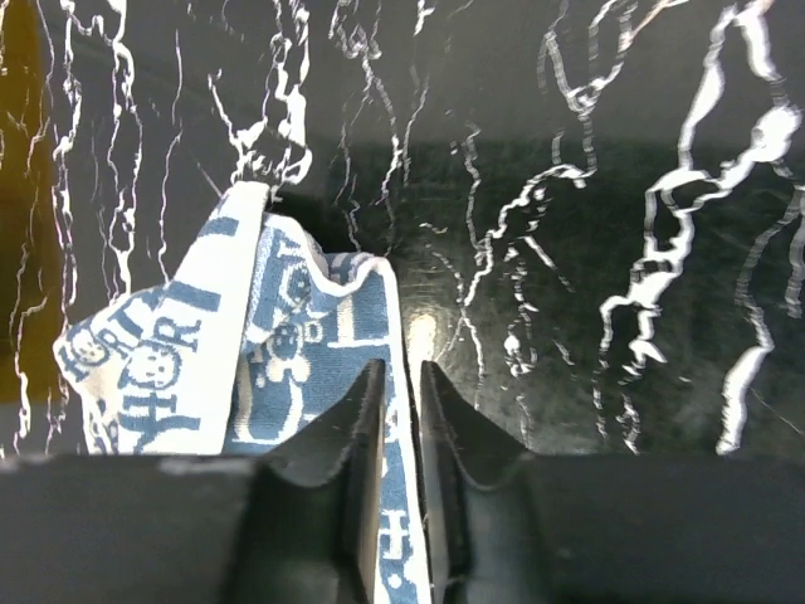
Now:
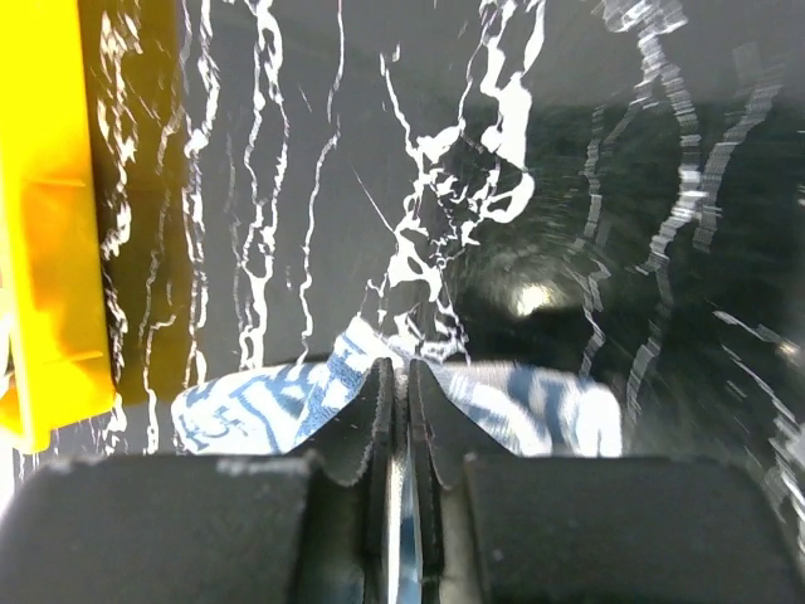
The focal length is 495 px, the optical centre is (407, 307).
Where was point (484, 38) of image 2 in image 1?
[275, 63]
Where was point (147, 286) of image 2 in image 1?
[18, 276]
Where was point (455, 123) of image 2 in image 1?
[261, 120]
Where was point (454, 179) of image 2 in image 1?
[263, 157]
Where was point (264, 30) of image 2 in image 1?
[119, 57]
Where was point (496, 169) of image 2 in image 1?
[289, 148]
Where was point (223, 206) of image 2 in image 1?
[89, 198]
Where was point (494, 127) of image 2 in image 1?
[285, 120]
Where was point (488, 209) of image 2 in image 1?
[286, 175]
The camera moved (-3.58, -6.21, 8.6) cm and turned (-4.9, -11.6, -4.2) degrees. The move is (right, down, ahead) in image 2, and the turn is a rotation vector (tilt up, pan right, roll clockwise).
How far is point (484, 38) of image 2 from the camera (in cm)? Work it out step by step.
In image 1: (275, 63)
Lens distortion: small
Corrected for the turn = (275, 63) rotated by (4.9, 11.6, 4.2) degrees = (394, 11)
Disparity in x = 394 - 484 = -90 px
Pixels from centre = 394 - 407 = -13 px
Depth = (focal length * move right - pixels from centre * move ahead) / disparity = (495 * (-3.58) - (-13) * 8.6) / (-90) = (-1772.1 - (-111.8)) / (-90) = -1660.3 / (-90) = 18.4 cm
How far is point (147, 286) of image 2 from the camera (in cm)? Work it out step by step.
In image 1: (18, 276)
Lens distortion: small
Corrected for the turn = (18, 276) rotated by (4.9, 11.6, 4.2) degrees = (161, 218)
Disparity in y = 218 - 286 = -68 px
Pixels from centre = 218 - 307 = -89 px
Depth = (focal length * move down - pixels from centre * move ahead) / disparity = (495 * (-6.21) - (-89) * 8.6) / (-68) = (-3073.95 - (-765.4)) / (-68) = -2308.55 / (-68) = 33.9 cm
